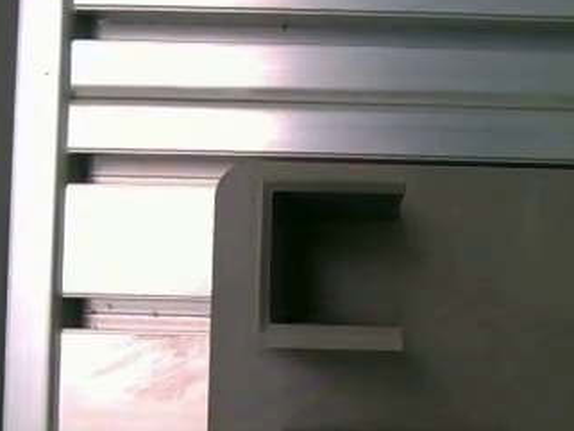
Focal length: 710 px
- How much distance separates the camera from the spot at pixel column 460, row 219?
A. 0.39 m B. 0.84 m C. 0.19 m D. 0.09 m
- C
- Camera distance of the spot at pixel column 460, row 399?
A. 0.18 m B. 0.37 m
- A
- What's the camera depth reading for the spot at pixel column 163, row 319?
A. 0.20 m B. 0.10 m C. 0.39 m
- A
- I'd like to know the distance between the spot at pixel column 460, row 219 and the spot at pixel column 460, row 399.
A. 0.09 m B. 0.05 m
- B
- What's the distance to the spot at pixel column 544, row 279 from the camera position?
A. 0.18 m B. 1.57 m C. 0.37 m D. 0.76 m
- A
